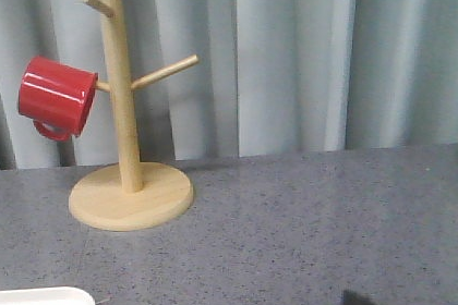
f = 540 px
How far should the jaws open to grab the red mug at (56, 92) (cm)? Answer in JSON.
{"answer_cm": 7.2}
